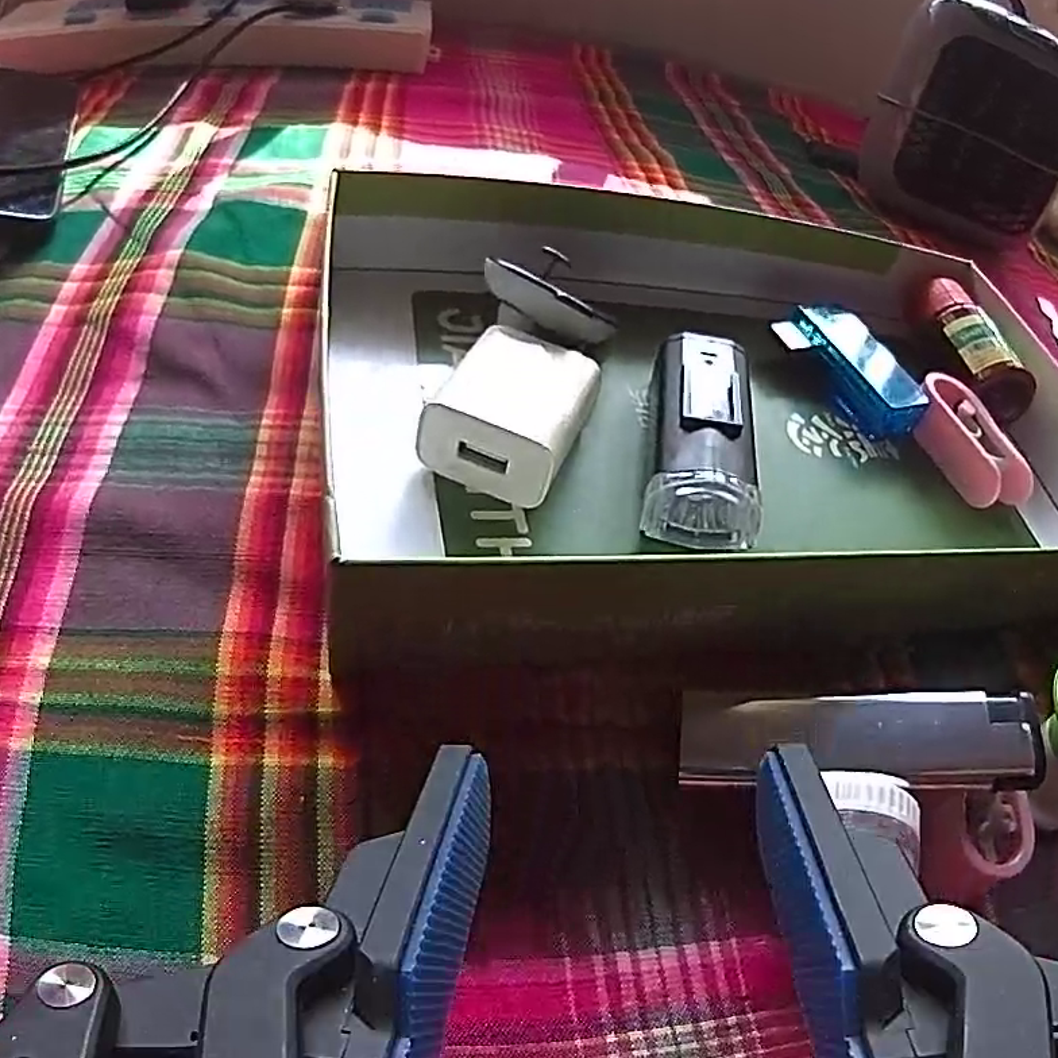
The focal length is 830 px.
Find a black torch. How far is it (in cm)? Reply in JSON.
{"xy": [703, 439], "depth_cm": 19.7}
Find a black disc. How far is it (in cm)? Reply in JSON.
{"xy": [548, 293], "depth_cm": 20.8}
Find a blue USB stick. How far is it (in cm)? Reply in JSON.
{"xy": [856, 367], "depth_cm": 25.5}
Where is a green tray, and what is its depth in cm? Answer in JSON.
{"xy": [741, 583], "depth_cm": 16.3}
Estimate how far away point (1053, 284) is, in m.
0.443
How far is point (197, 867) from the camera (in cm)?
12.5
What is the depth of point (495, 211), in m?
0.240
